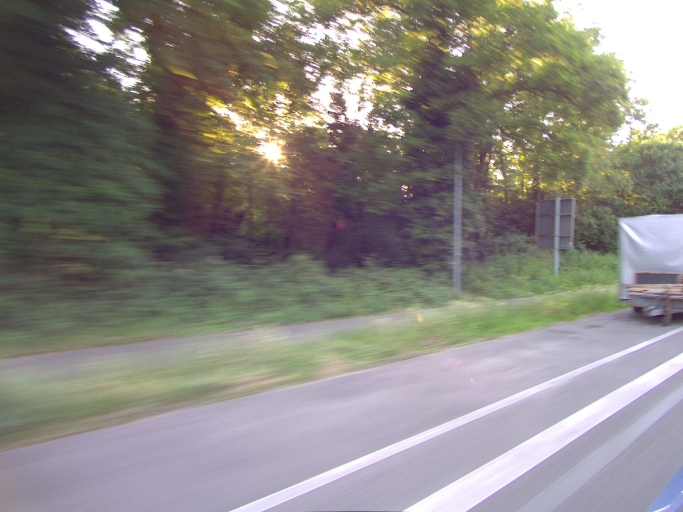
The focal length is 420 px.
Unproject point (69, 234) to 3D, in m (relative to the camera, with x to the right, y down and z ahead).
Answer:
(-5.75, -0.43, 9.22)

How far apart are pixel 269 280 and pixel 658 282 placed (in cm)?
930

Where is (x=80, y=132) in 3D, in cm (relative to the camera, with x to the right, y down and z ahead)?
(-541, -246, 899)

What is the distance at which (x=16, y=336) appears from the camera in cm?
723

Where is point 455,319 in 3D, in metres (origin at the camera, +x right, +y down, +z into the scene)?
(2.20, 1.17, 8.04)

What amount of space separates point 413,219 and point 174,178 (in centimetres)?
809

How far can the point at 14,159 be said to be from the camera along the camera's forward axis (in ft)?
26.6

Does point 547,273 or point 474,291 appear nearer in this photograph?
point 474,291

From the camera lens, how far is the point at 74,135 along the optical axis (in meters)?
8.37

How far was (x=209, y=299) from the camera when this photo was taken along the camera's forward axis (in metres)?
10.1

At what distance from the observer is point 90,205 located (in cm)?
863

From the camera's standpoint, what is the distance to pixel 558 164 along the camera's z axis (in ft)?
53.4

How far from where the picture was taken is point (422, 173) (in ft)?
46.9

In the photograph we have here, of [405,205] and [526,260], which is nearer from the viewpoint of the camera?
[405,205]

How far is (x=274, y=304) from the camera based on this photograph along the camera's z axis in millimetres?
10911

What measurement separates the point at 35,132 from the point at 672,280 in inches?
531

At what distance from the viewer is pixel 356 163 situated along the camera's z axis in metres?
14.1

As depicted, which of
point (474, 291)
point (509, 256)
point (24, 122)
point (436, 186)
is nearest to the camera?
point (24, 122)

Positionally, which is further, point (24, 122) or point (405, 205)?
point (405, 205)

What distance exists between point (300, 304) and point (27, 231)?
244 inches

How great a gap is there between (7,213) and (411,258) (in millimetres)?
11931

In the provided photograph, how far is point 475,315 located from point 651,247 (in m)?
4.73

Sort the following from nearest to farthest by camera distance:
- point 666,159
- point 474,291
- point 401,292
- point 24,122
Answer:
point 24,122
point 401,292
point 474,291
point 666,159
